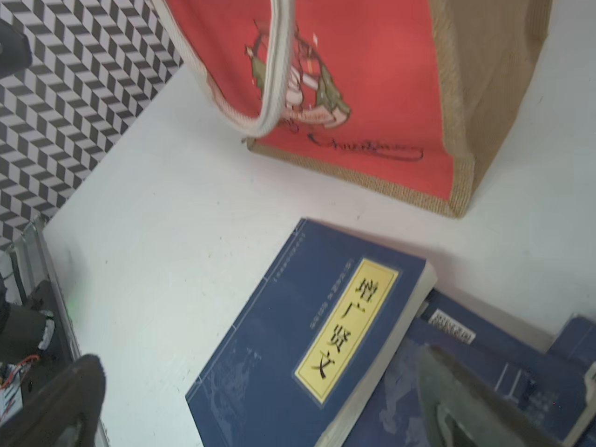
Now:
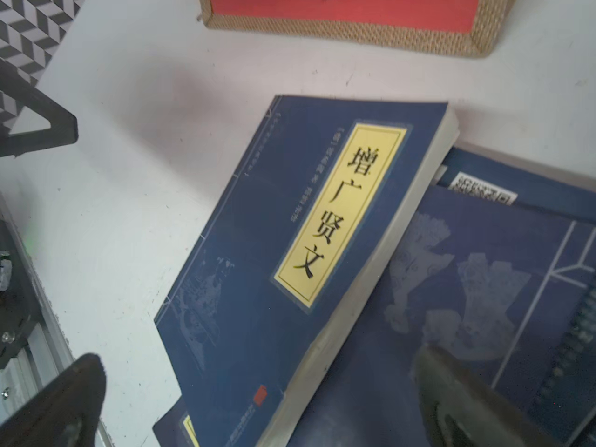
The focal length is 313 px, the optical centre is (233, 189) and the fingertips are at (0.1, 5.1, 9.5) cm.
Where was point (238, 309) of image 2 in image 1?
[263, 398]
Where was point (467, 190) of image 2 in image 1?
[442, 325]
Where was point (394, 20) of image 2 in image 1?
[394, 179]
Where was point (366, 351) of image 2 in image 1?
[364, 444]
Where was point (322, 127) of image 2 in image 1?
[337, 255]
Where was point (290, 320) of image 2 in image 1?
[306, 412]
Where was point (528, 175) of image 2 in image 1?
[484, 321]
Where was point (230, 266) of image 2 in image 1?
[257, 357]
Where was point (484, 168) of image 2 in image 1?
[454, 309]
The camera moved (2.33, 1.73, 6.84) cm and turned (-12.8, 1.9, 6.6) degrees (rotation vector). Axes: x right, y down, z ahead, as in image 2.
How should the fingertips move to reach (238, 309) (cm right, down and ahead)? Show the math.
In image 1: (263, 398)
Lens distortion: small, but non-square pixels can throw off triangulation
Depth by eye: about 17.0 cm
Right of the camera: about 0.2 cm
Down from the camera: about 6.1 cm
Offset = (right, down, depth) - fingertips = (0.2, 6.1, 17.0) - (0.1, 5.1, 9.5) = (0.1, 1.0, 7.5) cm
Would the fingertips close on that exact spot? no
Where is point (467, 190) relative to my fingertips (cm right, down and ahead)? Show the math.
In image 1: (442, 325)
Lens distortion: small
With the camera's turn undone = (442, 325) rotated by (12.8, -1.9, -6.6) degrees = (425, 225)
Shift in x = 425 - 467 = -42 px
Pixels from centre = 425 - 233 = 192 px
Depth = (focal length * move right - pixels from centre * move ahead) / shift = (313 * 2.33 - 192 * 6.84) / (-42) = (729.29 - 1313.28) / (-42) = -583.99 / (-42) = 13.9 cm
Right of the camera = (x - centre x) * depth / focal length = (467 - 233) * 13.9 / 313 = 10.4 cm
Down from the camera = (y - centre y) * depth / focal length = (190 - 189) * 13.9 / 313 = 0.0 cm
Offset = (right, down, depth) - fingertips = (10.4, 0.0, 13.9) - (0.1, 5.1, 9.5) = (10.3, -5.1, 4.4) cm
Would the fingertips close on that exact spot? no
